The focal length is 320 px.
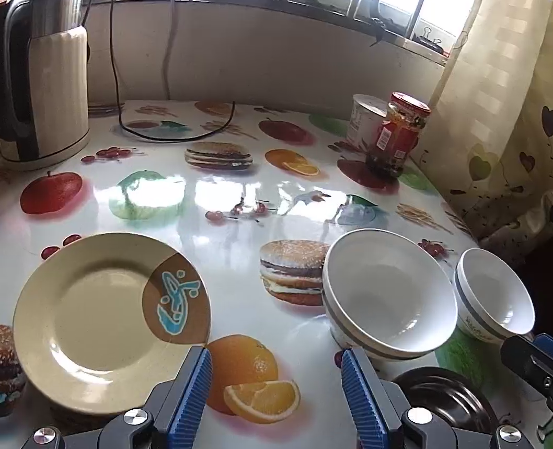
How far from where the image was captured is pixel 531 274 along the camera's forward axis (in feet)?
2.59

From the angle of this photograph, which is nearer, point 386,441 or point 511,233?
point 386,441

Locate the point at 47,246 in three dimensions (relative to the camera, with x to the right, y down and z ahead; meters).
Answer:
(-0.223, 0.013, 0.256)

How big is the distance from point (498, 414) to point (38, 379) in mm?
392

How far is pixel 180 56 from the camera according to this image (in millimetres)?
535

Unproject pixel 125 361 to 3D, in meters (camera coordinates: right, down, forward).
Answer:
(-0.100, 0.087, 0.180)

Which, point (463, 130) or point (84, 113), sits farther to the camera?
point (463, 130)

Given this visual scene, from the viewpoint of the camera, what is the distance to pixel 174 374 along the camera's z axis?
0.565 feet

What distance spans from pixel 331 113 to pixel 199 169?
1.271ft

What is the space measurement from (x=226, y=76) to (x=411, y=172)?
39.4 centimetres

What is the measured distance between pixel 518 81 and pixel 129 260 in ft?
2.24

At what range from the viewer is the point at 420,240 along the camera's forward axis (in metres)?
0.39

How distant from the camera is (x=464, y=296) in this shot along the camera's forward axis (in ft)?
0.85

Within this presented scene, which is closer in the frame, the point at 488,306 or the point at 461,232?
the point at 488,306

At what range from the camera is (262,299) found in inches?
10.62

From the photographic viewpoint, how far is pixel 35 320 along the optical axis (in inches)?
6.83

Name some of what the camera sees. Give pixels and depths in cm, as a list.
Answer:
- cream electric kettle (38, 79): 27.5 cm
- steel bowl (444, 392): 20.2 cm
- small bowl (493, 301): 29.7 cm
- large bowls (386, 293): 24.9 cm
- red-lidded jar (396, 136): 45.1 cm
- white tub (365, 121): 51.8 cm

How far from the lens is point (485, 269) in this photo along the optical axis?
30.3cm
